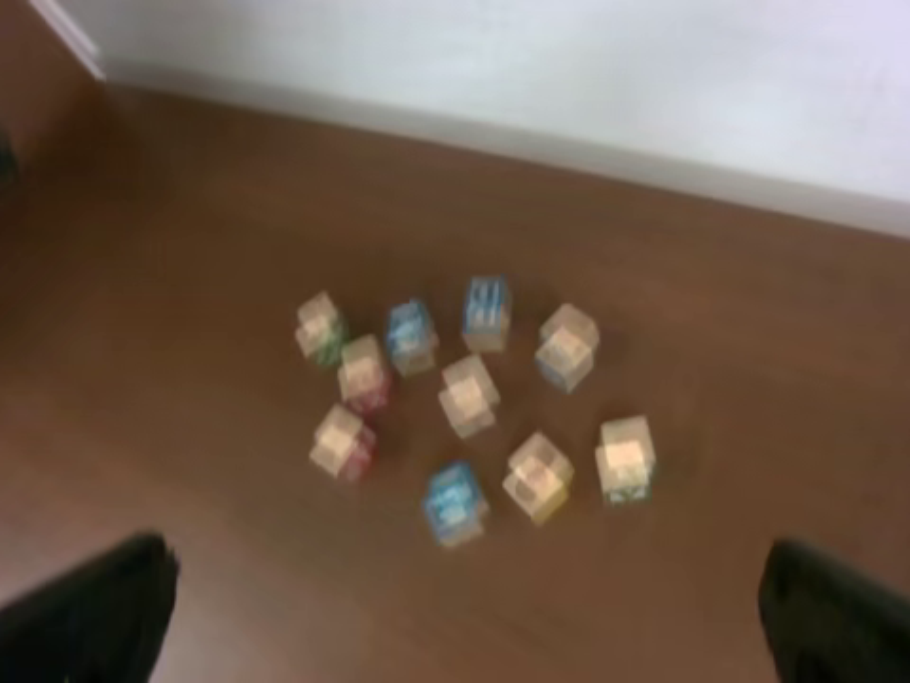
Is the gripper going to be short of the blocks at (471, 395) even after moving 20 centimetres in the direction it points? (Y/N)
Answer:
Y.
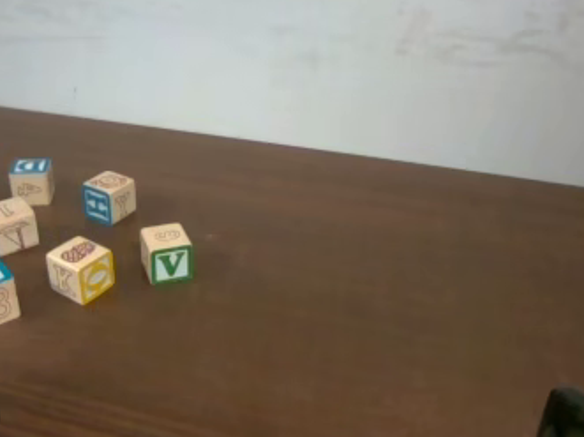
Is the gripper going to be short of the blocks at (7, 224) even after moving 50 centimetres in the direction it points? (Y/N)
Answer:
N.
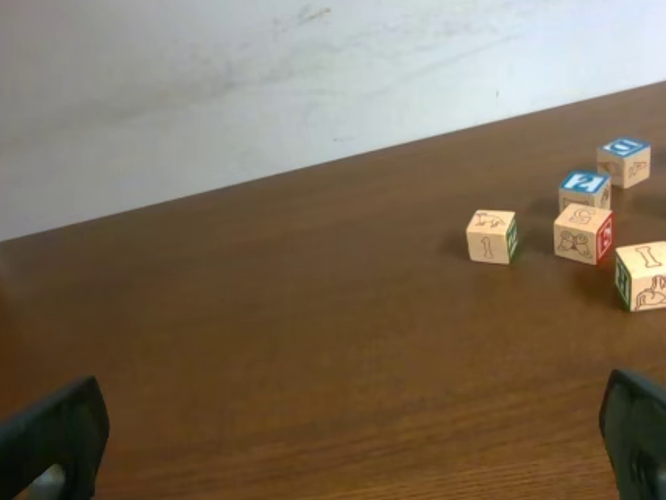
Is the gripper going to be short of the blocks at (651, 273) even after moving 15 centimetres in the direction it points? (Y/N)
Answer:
Y.
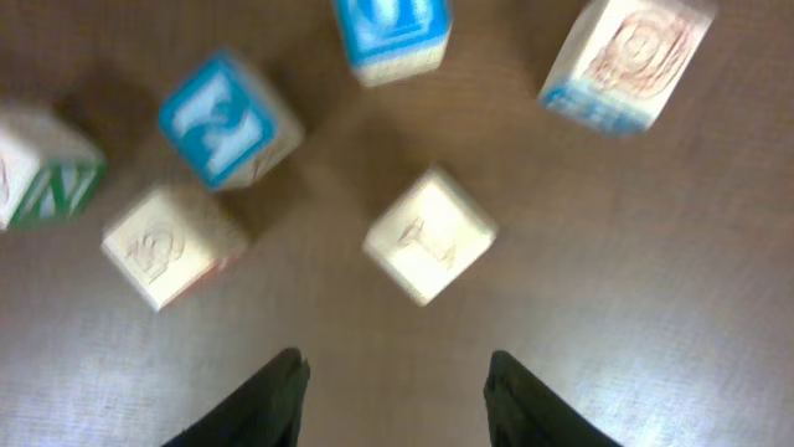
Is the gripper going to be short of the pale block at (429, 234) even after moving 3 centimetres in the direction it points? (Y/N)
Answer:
Y.
